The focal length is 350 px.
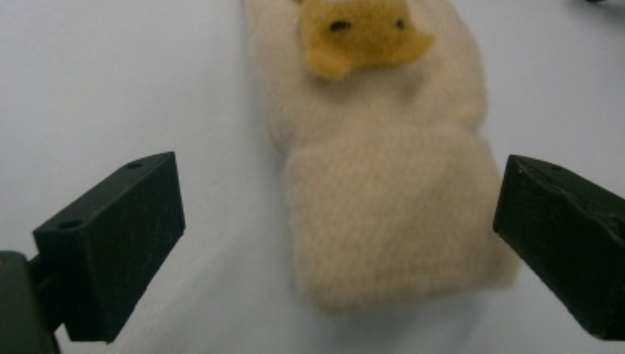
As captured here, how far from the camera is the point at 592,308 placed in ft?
0.20

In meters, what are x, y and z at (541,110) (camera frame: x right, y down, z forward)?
(0.115, -0.033, 0.171)

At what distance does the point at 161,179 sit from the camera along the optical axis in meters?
0.08

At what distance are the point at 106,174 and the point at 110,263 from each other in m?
0.10

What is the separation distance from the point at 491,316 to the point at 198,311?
0.11 meters

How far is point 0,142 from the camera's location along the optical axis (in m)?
0.15

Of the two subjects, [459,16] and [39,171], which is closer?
[39,171]

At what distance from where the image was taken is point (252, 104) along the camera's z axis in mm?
163

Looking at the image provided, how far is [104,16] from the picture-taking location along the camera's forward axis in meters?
0.18

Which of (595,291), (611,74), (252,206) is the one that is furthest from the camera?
(611,74)

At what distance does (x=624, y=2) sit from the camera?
206 millimetres

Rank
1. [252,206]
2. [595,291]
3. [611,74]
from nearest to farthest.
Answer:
[595,291] < [252,206] < [611,74]

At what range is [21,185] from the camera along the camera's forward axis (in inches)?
5.56

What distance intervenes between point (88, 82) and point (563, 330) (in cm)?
22.9

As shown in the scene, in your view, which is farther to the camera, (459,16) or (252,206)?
(459,16)

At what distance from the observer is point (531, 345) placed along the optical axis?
128 mm

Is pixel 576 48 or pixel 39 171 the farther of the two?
pixel 576 48

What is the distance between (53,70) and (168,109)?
0.195 ft

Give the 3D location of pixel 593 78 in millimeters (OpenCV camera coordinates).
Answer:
(150, -52, 180)

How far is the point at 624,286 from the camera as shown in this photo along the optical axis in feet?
0.18

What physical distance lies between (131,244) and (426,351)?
0.11 m

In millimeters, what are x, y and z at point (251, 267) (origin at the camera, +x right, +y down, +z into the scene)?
(-24, 35, 134)

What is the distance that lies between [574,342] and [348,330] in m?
0.09
